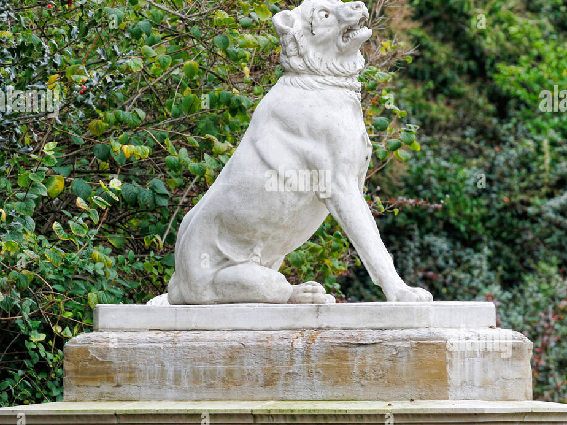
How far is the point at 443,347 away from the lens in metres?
11.0

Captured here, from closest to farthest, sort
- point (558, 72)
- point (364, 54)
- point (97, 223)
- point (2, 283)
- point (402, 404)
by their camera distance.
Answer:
1. point (402, 404)
2. point (2, 283)
3. point (97, 223)
4. point (364, 54)
5. point (558, 72)

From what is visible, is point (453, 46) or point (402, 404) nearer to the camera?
point (402, 404)

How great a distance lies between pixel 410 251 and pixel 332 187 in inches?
657

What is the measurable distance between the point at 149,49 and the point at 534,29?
15.7 meters

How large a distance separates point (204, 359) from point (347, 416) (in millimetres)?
1292

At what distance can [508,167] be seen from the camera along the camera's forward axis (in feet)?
95.7

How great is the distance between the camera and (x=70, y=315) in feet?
51.7

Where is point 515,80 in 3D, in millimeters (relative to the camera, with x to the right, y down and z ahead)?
(3209, -1823, 30243)

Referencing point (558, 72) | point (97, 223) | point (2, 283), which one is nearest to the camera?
point (2, 283)

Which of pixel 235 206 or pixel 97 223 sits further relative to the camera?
pixel 97 223

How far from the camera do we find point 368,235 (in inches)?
470

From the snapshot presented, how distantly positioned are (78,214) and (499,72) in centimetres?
1576

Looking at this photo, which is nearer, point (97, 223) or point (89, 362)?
point (89, 362)

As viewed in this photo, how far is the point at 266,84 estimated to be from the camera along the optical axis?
19.3m

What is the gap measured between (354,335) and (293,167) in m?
1.20

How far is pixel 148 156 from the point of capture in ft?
55.6

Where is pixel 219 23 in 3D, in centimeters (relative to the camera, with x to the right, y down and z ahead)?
(-48, -144, 1669)

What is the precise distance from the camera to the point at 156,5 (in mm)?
16865

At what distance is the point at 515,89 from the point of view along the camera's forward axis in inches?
1183

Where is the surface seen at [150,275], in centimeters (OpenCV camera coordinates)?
(-108, 51, 1785)

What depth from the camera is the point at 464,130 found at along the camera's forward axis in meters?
30.6

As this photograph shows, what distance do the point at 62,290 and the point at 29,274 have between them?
55.8 inches
